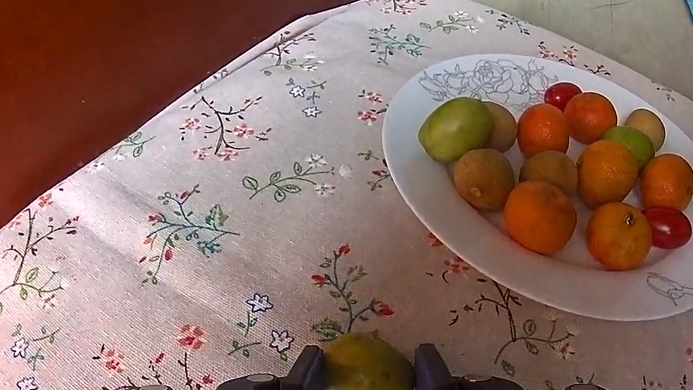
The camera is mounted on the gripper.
- How much length does the green fruit near [458, 127] have (millimetres)? Return JSON.
- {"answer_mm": 36}
- How far is the yellow-green fruit near [371, 373] from me, looking through this camera (millimetres)? Return JSON.
- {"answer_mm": 146}
- width of the green fruit near [458, 127] (millimetres)? Return JSON.
- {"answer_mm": 25}
- How far does the camera sit from the plate near [674, 281] (millimetres)? Return JSON.
- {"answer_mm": 195}
